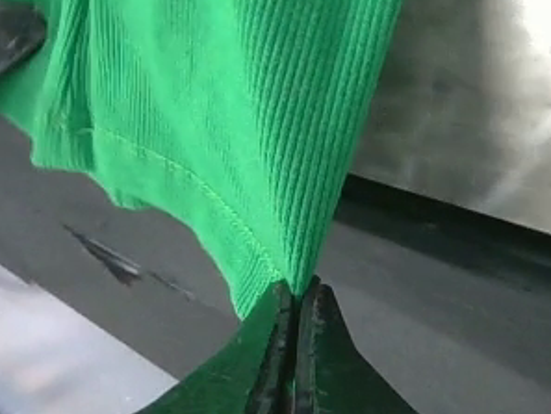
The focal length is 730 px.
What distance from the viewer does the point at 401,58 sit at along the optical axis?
154mm

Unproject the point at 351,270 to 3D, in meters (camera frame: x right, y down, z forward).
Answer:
(0.021, 0.017, 0.195)

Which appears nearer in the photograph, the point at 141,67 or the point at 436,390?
the point at 436,390

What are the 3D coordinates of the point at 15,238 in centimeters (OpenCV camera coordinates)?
(-13.6, 1.7, 39.4)

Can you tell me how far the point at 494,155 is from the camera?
147 mm

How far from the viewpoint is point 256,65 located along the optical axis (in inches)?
5.51

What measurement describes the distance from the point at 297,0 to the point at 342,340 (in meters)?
0.065

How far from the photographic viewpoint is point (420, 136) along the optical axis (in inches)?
6.29

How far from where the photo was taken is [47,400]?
0.501m

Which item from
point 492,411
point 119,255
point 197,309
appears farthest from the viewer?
point 119,255

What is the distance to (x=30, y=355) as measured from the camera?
1.579 feet

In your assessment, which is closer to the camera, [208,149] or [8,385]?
[208,149]

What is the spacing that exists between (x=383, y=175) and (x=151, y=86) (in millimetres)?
76

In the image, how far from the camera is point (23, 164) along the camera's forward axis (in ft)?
1.117

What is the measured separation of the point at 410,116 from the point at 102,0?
10.9 centimetres

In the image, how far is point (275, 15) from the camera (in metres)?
0.138

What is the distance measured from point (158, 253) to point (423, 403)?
0.121m

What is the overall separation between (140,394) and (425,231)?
0.773ft

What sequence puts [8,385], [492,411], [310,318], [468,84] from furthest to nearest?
[8,385]
[492,411]
[468,84]
[310,318]

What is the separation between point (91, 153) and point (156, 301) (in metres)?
0.073

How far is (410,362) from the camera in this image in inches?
7.54

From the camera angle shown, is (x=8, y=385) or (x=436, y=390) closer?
(x=436, y=390)

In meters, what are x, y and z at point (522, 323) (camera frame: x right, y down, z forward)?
(0.055, 0.026, 0.158)
